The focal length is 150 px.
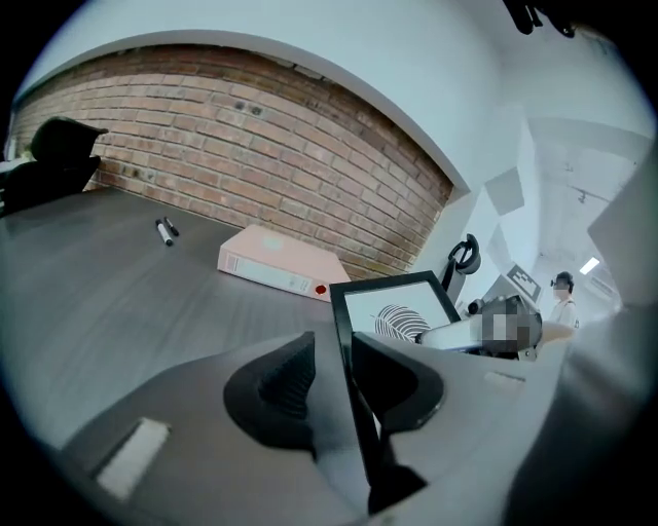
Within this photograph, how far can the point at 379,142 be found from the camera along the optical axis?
22.12 inches

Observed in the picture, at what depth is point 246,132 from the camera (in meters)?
0.425

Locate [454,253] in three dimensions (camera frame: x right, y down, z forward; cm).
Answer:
(63.3, -3.2, 67.1)

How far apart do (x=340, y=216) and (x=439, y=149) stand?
53.7 centimetres

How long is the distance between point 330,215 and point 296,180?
19.8 cm

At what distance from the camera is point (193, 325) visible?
0.552ft

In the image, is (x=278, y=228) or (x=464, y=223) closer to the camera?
(x=278, y=228)

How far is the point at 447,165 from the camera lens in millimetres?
578

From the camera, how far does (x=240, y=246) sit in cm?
31.2

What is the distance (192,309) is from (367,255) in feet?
2.383

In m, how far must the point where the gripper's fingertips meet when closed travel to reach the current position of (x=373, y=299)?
0.076

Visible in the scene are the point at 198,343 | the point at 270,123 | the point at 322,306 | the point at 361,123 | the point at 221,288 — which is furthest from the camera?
the point at 361,123

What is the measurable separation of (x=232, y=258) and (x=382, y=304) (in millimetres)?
292

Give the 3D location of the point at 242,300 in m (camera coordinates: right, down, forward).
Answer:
(-0.163, 0.076, 0.260)

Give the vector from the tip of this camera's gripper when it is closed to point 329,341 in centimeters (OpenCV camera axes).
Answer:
(-1.0, 9.7, 15.4)

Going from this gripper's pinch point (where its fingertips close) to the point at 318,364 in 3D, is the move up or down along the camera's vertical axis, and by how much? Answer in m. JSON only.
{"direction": "down", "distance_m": 0.107}

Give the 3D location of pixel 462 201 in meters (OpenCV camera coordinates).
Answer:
(0.739, -0.326, 0.693)

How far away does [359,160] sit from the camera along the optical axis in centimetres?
57.9

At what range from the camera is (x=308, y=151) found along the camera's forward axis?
517 mm

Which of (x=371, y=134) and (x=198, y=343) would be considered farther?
(x=371, y=134)

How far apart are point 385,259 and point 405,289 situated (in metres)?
0.677

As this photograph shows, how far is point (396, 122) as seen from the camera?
48.9 cm

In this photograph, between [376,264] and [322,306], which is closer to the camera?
[322,306]

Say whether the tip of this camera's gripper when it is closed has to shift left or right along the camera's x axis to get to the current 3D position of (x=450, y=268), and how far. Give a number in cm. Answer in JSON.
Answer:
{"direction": "right", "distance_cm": 44.1}

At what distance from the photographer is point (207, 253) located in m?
0.327

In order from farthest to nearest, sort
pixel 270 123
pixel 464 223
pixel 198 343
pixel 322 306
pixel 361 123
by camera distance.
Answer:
pixel 464 223 > pixel 361 123 > pixel 270 123 > pixel 322 306 > pixel 198 343

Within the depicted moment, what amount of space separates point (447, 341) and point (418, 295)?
6.9 cm
